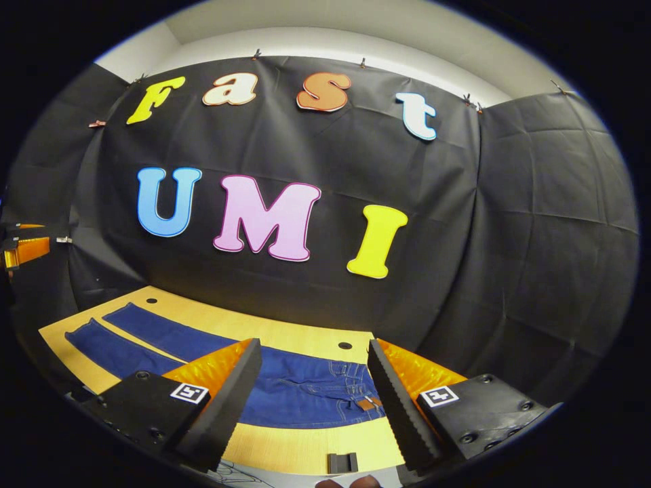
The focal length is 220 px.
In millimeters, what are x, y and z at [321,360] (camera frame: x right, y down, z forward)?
(-5, 419, 601)

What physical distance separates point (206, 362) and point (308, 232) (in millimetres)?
681

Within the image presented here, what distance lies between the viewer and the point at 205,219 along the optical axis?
72.4 cm

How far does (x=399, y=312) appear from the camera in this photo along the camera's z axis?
0.834 m

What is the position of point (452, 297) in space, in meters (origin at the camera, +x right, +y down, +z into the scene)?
(0.537, 0.246, 0.775)

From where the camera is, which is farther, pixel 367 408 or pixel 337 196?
pixel 337 196

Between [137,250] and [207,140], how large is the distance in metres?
0.629

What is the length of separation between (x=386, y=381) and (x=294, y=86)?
3.291ft

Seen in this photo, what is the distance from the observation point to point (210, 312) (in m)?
0.759

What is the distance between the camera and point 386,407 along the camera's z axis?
77mm

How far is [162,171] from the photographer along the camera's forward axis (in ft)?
2.121

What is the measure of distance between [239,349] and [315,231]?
0.660 metres

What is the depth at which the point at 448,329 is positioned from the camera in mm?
737

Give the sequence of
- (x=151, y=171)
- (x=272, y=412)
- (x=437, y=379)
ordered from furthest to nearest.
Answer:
(x=151, y=171)
(x=272, y=412)
(x=437, y=379)

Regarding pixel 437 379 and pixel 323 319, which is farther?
pixel 323 319

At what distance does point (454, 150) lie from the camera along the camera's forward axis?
726 millimetres

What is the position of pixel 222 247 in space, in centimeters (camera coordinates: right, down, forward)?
(-38.2, 1.4, 74.6)

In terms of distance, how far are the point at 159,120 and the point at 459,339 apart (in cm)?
163.4

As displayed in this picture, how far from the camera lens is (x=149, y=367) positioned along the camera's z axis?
12.69 inches

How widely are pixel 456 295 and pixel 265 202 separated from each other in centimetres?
85.4

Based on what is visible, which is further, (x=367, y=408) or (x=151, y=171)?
(x=151, y=171)

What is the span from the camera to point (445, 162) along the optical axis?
734mm

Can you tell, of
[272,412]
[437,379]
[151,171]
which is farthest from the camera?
[151,171]
